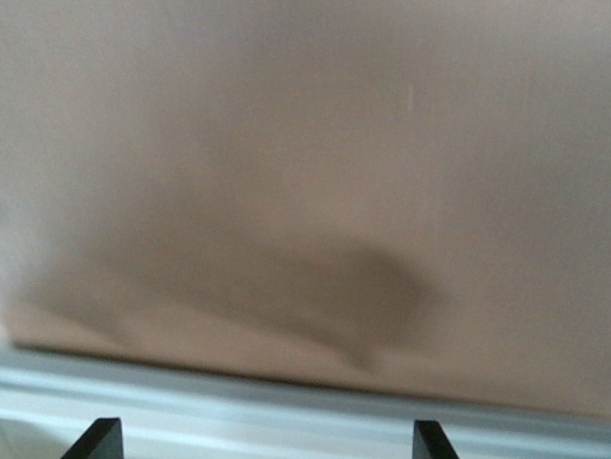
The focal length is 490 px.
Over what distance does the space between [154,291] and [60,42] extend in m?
0.087

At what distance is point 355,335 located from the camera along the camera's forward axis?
6.99 inches

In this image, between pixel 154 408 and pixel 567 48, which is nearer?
pixel 567 48

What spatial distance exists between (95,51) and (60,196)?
0.053 m

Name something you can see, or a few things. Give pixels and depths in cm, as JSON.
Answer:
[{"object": "white drawer", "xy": [308, 402], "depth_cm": 18.5}]

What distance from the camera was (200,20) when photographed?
0.425 ft

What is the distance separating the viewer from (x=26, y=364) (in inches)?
7.65

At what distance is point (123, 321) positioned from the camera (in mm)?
191

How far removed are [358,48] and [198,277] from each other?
0.094 metres

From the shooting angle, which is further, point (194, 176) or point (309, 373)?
point (309, 373)

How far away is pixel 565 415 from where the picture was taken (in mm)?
185

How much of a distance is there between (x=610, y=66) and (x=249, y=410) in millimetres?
156

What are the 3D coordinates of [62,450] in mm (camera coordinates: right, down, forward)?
(-97, 88, 189)

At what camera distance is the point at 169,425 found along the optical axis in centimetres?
18.1

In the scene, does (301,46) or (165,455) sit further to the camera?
(165,455)

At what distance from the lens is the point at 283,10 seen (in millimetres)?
125

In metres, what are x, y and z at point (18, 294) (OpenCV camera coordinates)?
(-0.114, 0.026, 0.192)

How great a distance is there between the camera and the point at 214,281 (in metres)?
0.174
